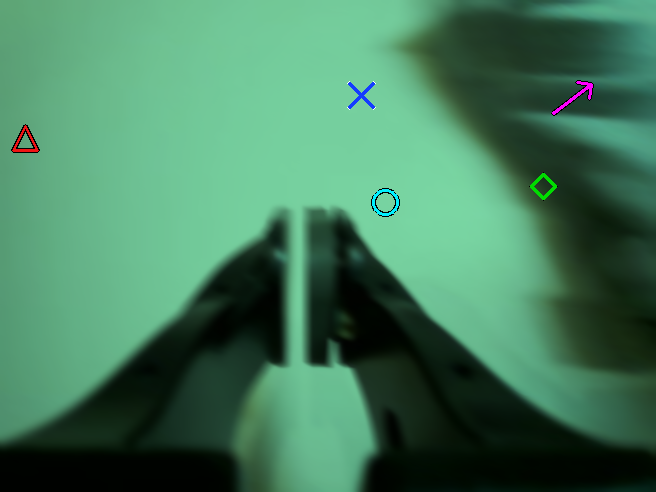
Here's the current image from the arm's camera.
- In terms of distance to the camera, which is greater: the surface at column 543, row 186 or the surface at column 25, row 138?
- The surface at column 25, row 138
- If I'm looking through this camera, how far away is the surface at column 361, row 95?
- About 21.4 centimetres
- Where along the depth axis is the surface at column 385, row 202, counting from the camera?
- About 19.6 centimetres
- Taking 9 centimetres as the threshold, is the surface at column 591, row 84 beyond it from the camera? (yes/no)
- Yes
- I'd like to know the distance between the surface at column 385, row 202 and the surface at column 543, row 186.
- About 7.3 centimetres
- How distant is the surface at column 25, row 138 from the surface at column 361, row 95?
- About 26.4 centimetres
